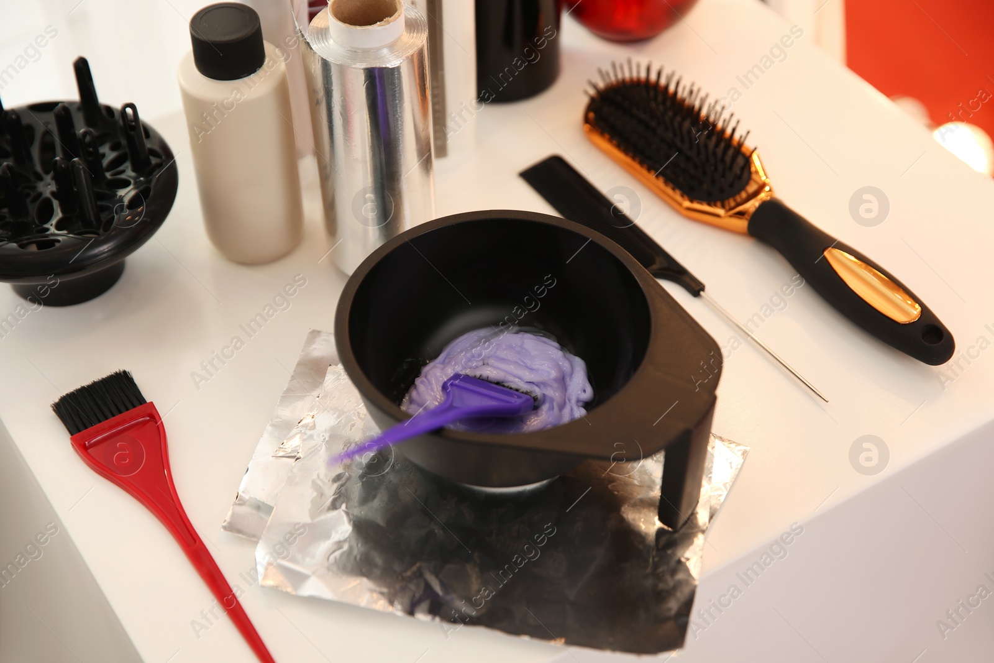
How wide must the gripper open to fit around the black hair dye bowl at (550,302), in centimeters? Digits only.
12.2
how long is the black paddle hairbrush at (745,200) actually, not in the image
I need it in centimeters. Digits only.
23.8
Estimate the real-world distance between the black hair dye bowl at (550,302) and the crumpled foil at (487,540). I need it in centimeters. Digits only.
12.2
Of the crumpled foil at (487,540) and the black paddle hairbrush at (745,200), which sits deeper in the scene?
black paddle hairbrush
